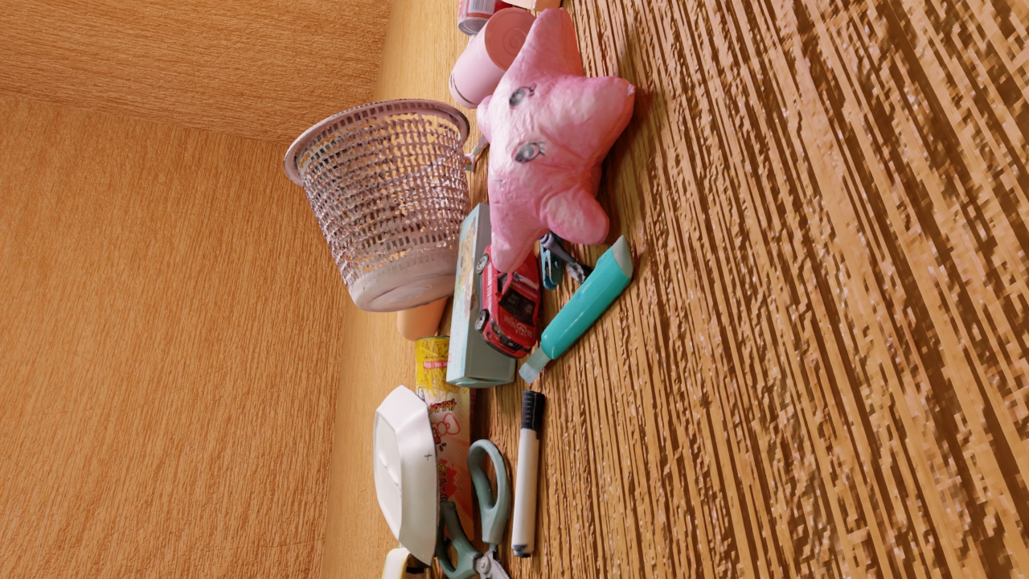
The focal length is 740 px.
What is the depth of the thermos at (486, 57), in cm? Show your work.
Opposite edges: (519, 7), (458, 103)
Real span across the view ~ 12.5 cm
Span in the image = sqrt((519 - 458)**2 + (103 - 7)**2) = 114 px
Distance from the camera = focal length * real span / span in the image = 740 * 12.5 / 114 = 81.1 cm
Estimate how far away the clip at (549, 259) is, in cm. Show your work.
Opposite edges: (548, 232), (553, 290)
Real span across the view ~ 4.8 cm
Span in the image = sqrt((553 - 548)**2 + (290 - 232)**2) = 58 px
Distance from the camera = focal length * real span / span in the image = 740 * 4.8 / 58 = 61.2 cm
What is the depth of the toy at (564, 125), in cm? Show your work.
Opposite edges: (550, 8), (574, 243)
Real span across the view ~ 17.6 cm
Span in the image = sqrt((574 - 550)**2 + (243 - 8)**2) = 236 px
Distance from the camera = focal length * real span / span in the image = 740 * 17.6 / 236 = 55.2 cm
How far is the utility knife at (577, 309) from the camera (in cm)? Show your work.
Opposite edges: (630, 248), (528, 383)
Real span across the view ~ 12.6 cm
Span in the image = sqrt((630 - 528)**2 + (383 - 248)**2) = 169 px
Distance from the camera = focal length * real span / span in the image = 740 * 12.6 / 169 = 55.2 cm
